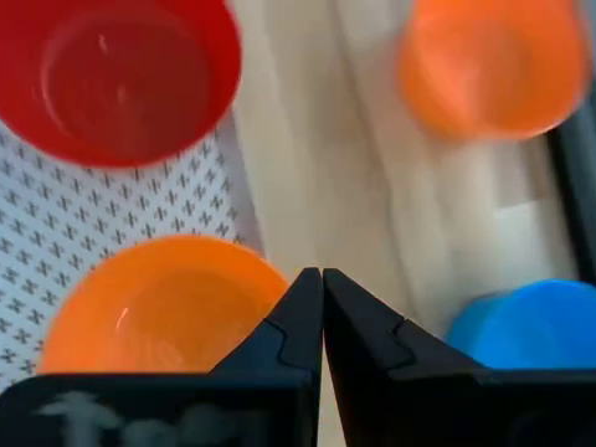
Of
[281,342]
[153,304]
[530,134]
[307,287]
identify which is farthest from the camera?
[530,134]

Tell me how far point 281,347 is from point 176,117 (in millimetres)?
196

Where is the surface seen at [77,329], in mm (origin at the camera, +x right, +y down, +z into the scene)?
(-100, 48, 180)

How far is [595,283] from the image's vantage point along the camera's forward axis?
0.920ft

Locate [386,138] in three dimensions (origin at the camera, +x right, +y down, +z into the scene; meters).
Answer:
(0.058, -0.056, 0.265)

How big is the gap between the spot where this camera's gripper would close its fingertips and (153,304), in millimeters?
131

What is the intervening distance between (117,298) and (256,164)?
10.7 centimetres

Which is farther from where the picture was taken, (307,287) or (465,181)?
(465,181)

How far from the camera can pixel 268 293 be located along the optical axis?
213mm

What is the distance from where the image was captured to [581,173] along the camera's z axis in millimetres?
280

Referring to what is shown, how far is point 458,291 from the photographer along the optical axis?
0.876 ft

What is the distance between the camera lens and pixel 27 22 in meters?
0.20

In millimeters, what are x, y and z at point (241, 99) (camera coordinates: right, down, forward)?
(-35, -75, 246)

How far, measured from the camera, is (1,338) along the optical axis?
0.668 feet

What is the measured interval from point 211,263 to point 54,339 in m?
0.08

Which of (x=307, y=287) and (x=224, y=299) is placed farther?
(x=224, y=299)

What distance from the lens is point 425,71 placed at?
22.8cm

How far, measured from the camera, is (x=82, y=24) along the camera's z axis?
22.0 centimetres

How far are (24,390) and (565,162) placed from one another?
0.33m

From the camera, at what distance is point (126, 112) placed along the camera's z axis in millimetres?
225

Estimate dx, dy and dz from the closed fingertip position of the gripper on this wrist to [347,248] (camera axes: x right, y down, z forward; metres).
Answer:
(0.021, -0.002, 0.143)

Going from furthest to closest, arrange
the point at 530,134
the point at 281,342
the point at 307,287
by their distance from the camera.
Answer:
the point at 530,134 → the point at 307,287 → the point at 281,342

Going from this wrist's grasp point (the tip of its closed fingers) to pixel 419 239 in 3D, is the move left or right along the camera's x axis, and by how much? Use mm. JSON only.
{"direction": "right", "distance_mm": 70}

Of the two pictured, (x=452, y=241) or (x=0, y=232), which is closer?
(x=0, y=232)

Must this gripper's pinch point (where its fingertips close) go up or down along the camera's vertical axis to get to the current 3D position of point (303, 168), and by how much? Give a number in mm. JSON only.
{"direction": "up", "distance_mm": 52}

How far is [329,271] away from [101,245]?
6.36 inches

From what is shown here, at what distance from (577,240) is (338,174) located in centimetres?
18.0
